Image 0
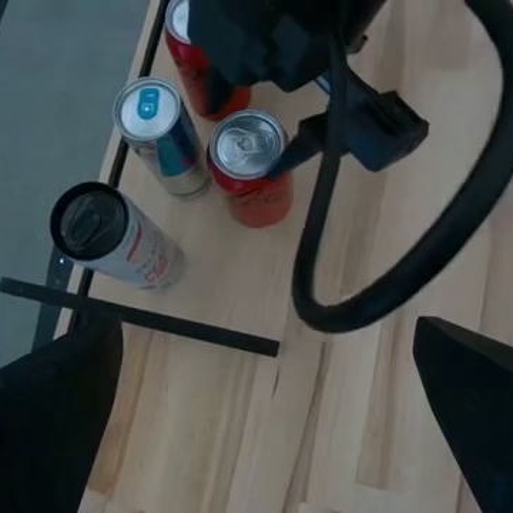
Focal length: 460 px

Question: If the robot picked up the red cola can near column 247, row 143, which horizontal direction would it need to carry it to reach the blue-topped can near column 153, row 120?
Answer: Left

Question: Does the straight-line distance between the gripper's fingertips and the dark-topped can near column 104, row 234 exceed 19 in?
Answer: No

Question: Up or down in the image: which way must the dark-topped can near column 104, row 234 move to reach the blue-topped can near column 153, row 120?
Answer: Up

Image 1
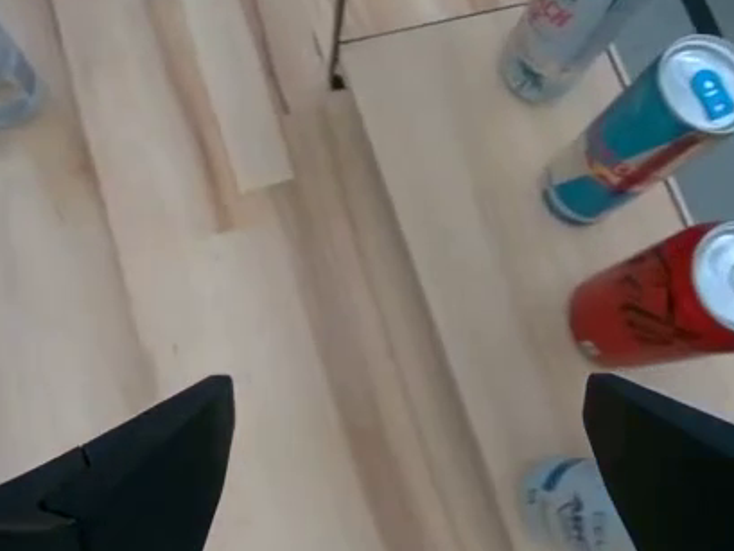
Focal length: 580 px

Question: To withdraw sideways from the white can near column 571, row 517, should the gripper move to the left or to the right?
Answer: Left

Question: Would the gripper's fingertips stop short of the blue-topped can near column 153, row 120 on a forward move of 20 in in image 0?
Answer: No

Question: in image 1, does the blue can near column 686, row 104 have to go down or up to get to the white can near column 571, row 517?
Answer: Down

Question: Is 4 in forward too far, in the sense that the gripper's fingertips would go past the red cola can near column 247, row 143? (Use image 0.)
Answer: No

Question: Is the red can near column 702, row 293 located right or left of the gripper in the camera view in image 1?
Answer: Right

